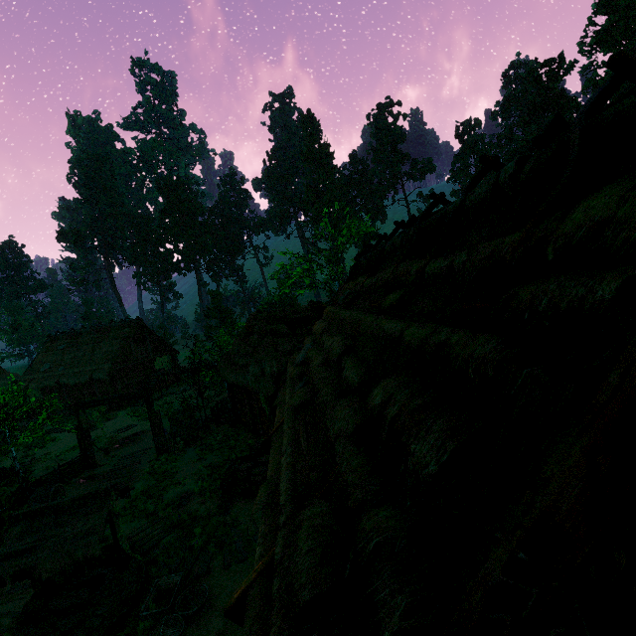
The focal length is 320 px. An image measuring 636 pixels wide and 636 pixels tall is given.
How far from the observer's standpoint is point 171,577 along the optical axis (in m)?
8.05

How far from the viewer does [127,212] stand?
185 ft

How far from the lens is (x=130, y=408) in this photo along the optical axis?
28234 mm

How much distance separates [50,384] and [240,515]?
98.9 ft

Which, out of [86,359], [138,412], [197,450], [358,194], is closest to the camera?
[197,450]

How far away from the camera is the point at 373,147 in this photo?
2147 inches

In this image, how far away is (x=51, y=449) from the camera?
21375 millimetres

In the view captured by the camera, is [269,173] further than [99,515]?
Yes

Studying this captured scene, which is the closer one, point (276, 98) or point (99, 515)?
point (99, 515)

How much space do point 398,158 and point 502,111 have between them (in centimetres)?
1610

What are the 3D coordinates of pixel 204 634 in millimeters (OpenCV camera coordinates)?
(-2456, 6831, 6863)

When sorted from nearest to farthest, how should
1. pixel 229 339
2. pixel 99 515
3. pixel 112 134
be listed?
pixel 99 515
pixel 229 339
pixel 112 134

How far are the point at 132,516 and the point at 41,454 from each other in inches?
575

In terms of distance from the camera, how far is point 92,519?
291 inches

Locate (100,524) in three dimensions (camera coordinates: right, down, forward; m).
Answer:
(-4.97, 4.72, 7.28)

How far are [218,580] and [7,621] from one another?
5.57 meters

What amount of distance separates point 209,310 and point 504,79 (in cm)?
5491

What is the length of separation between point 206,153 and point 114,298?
40.4 metres

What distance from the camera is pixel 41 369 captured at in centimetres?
3150

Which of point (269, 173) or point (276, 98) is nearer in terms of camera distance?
point (269, 173)

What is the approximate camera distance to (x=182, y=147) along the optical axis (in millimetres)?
73500

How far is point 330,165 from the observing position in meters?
54.6

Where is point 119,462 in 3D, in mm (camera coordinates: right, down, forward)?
(-10521, 7673, 16875)
